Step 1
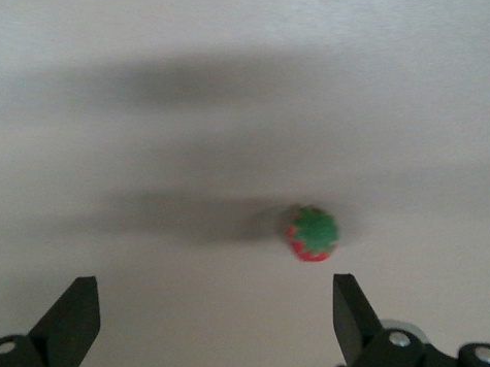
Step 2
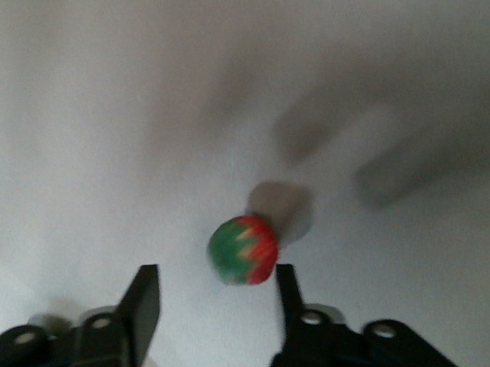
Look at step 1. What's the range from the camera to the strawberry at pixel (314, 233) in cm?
approx. 25.3 cm
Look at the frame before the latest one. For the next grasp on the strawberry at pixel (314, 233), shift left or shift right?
right
